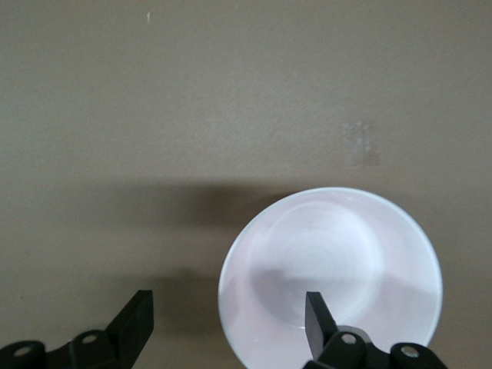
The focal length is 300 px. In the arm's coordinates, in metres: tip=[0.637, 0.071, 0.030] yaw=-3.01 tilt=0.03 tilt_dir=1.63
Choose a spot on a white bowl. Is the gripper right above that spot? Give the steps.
White bowl: at (344, 244)
Spot straight below the gripper: (230, 296)
Offset right in the image: about 0.076 m
Offset up in the image: about 0.018 m
Image right, in the arm's axes = (cos(yaw), sin(yaw)) = (cos(-3.01), sin(-3.01)) = (-0.991, -0.131)
Image up, in the arm's axes = (-sin(yaw), cos(yaw)) = (0.131, -0.991)
Move = offset right * image right + offset up * image up = 0.076 * (-0.991, -0.131) + 0.018 * (0.131, -0.991) = (-0.073, -0.028) m
New position = tip + move = (0.637, 0.071) + (-0.073, -0.028) = (0.564, 0.043) m
Length of the move = sqrt((-0.073)^2 + (-0.028)^2) = 0.078 m
Lined up (within 0.02 m)? 0.078 >= 0.02, so no
